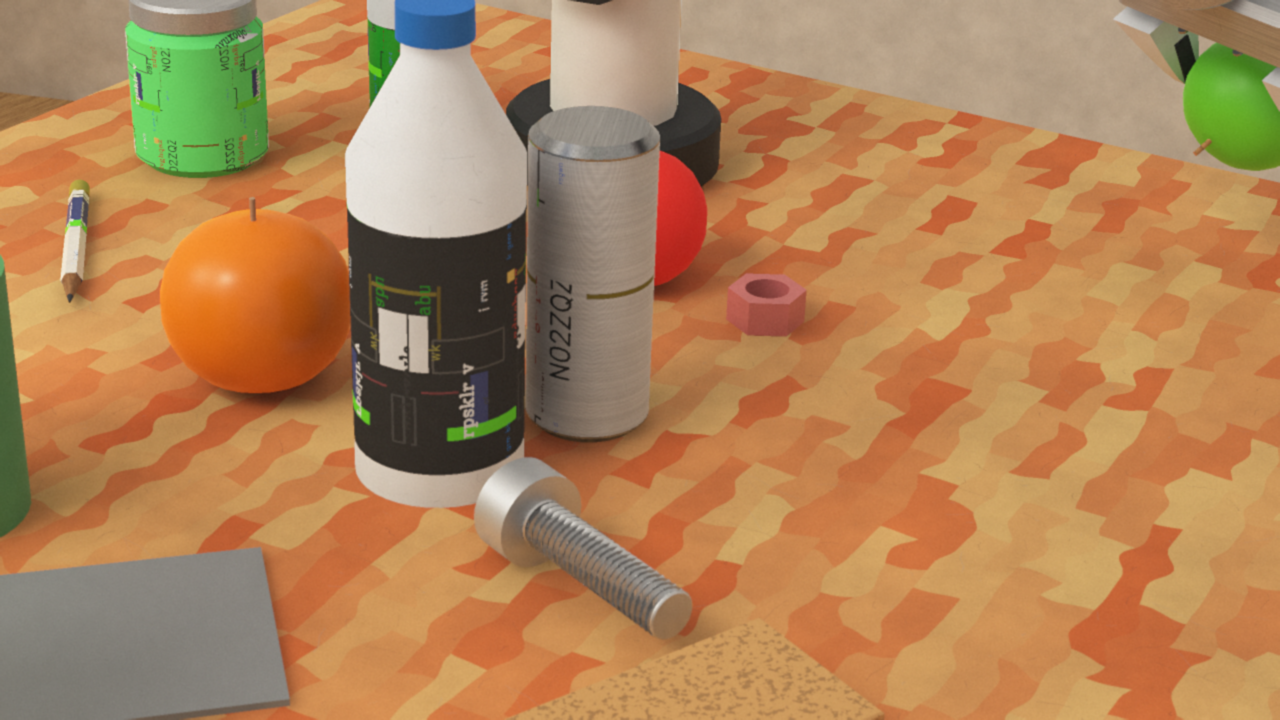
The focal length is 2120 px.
**Camera-to-jar at pixel (197, 85) range?**
It's about 110.3 cm away.

**How much distance separates the camera from the pencil at pixel (75, 237)?**
The pencil at pixel (75, 237) sits about 103.8 cm away.

**Guess how far the can at pixel (590, 271) is from the lens.**
Somewhere near 85.4 cm.

**How far from the camera would you say the spot at pixel (850, 145) is?**
Roughly 120.7 cm.

**distance from camera to the spot at pixel (1018, 717)?**
Roughly 73.6 cm from the viewpoint.

**Say the depth of the spot at pixel (247, 355).**
About 88.4 cm.

**I need to know which is nearer the camera, the spot at pixel (1082, 386) or the spot at pixel (655, 109).**
The spot at pixel (1082, 386) is the nearer one.

**Give the depth of the nut at pixel (766, 305) relative to the camera.**
Approximately 98.2 cm.

